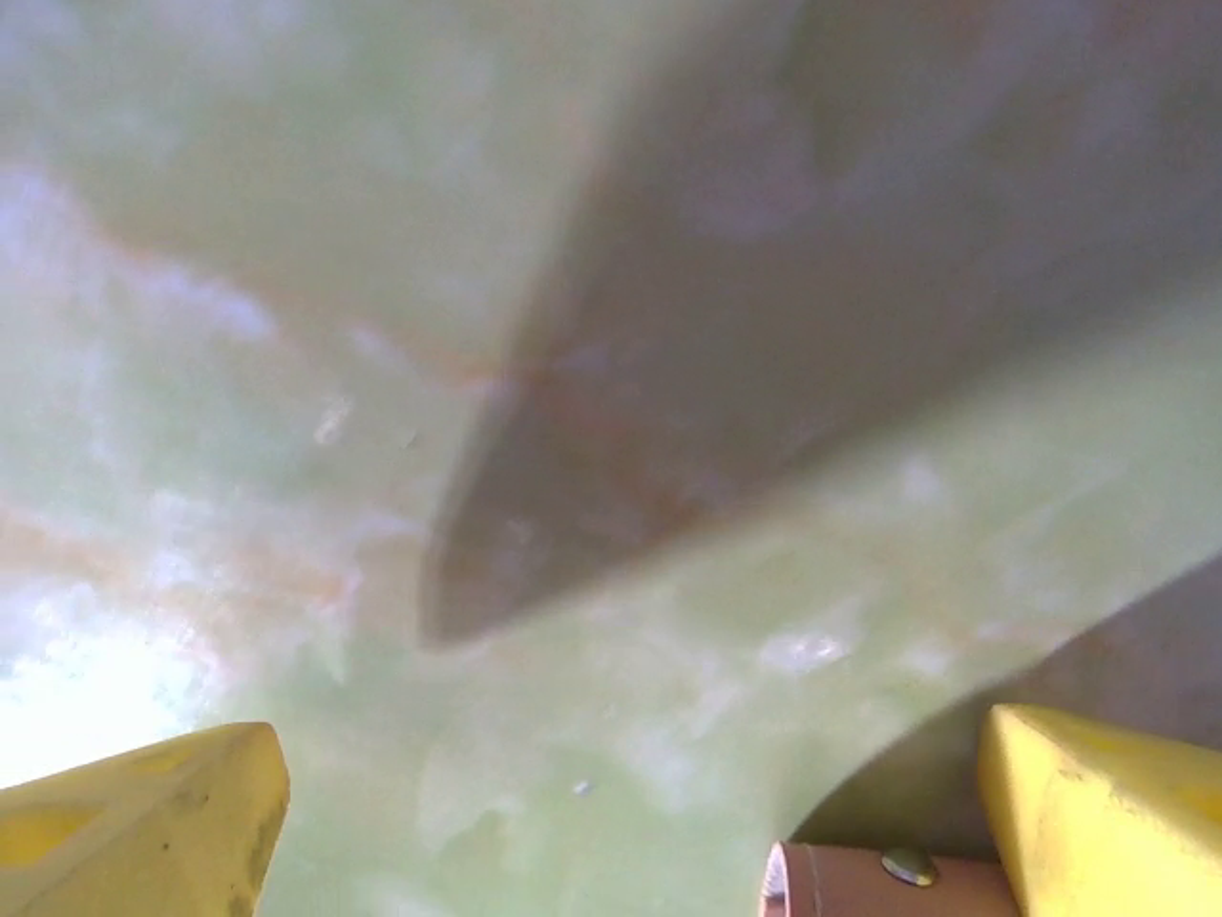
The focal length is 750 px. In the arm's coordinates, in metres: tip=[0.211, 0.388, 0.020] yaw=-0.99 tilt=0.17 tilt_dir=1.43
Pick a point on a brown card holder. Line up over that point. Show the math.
Brown card holder: pixel (808, 879)
Where the gripper would land: (636, 714)
Offset right in the image ≈ 0.023 m
Offset up in the image ≈ -0.016 m
Image right, in the arm's axes = (cos(yaw), sin(yaw)) = (cos(-0.99), sin(-0.99)) = (0.549, -0.836)
Image up, in the arm's axes = (-sin(yaw), cos(yaw)) = (0.836, 0.549)
Move = offset right × image right + offset up × image up = 0.023 × (0.549, -0.836) + (-0.016) × (0.836, 0.549) = (-0.001, -0.028) m
Target = tip + move = (0.211, 0.388) + (-0.001, -0.028) = (0.210, 0.360) m
Length of the move = √((-0.001)² + (-0.028)²) = 0.028 m
Already lined up (within 0.02 m)? 0.028 ≥ 0.02, so no
